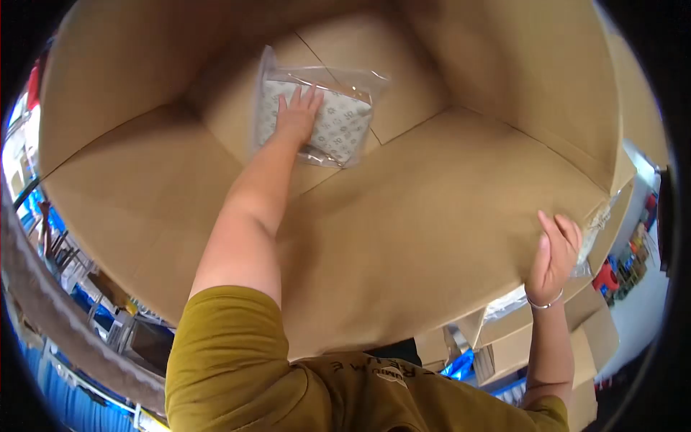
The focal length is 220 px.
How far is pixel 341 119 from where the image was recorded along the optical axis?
52.1 centimetres

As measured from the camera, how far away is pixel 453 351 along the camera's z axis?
127.8 centimetres

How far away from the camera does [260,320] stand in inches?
6.03

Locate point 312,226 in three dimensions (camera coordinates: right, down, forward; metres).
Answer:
(-0.061, 0.014, 0.554)

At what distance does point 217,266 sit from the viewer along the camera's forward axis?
0.183 meters

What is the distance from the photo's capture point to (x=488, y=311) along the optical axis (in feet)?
1.893

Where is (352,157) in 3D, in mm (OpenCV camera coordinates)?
(50, -208, 716)

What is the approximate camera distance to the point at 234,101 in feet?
2.038

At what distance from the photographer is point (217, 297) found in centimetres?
15.2

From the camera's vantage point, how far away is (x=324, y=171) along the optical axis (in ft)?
2.378

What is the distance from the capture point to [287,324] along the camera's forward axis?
1.238 feet
